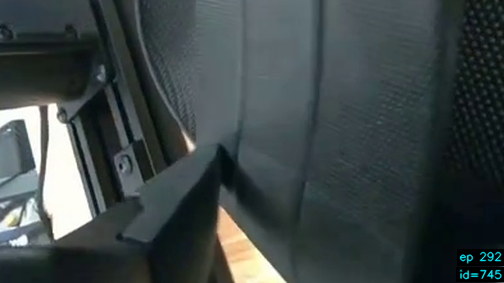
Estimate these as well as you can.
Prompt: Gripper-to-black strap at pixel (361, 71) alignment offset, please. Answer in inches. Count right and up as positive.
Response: 0.3, 1.3

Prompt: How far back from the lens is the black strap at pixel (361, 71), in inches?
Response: 2.8

